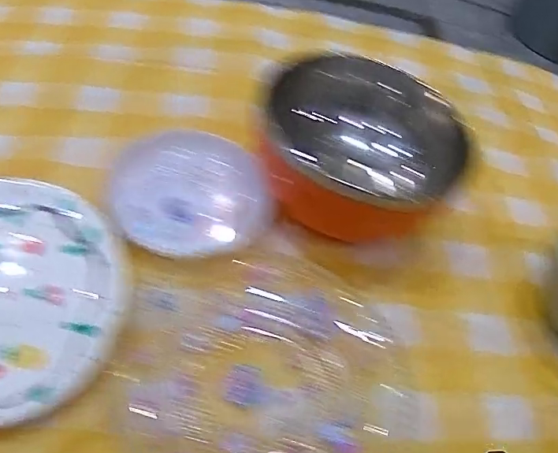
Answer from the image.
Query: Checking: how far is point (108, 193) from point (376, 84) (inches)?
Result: roughly 6.9 in
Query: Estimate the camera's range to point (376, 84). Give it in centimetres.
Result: roughly 36.3 cm
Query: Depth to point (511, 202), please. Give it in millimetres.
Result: roughly 428 mm
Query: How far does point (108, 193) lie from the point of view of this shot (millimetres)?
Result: roughly 337 mm
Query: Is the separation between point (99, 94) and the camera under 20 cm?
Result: no
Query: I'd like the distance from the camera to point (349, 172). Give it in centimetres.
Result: roughly 35.6 cm
